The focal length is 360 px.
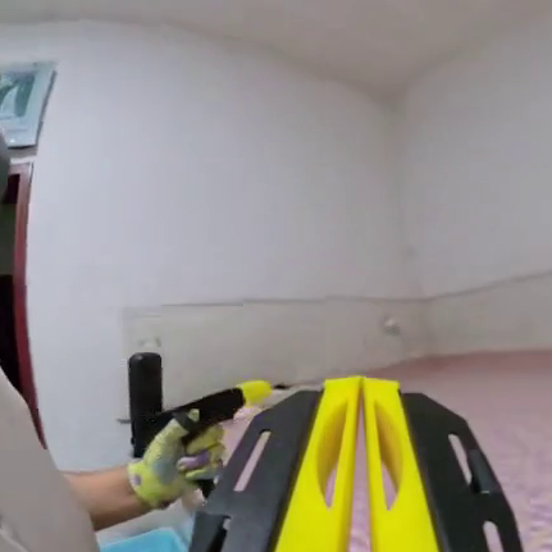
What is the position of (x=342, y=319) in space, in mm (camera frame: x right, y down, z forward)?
(394, 252, 2127)

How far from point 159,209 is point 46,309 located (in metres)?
0.71

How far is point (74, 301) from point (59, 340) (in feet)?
0.59

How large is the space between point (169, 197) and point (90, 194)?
15.79 inches

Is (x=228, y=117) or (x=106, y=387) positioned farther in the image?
(x=228, y=117)

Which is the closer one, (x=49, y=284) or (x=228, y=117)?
(x=49, y=284)

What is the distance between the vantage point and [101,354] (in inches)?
60.92

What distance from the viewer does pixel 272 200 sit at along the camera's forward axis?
2.14 m

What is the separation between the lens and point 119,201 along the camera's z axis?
177.4cm

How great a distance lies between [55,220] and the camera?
162.2 cm

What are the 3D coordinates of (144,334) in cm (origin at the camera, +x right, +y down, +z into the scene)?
(-61.9, 24.2, 164.5)

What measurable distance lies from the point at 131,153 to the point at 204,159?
39.5 cm

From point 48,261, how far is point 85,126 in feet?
2.44

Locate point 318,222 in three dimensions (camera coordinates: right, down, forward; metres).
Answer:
(0.248, -0.334, 2.236)

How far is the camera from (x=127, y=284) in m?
1.68

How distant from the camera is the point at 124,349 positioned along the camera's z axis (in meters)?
1.60

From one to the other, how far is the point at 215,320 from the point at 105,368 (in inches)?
22.52

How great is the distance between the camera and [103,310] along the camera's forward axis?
63.09 inches

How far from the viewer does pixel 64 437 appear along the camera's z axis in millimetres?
1369

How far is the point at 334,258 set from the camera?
2219 mm
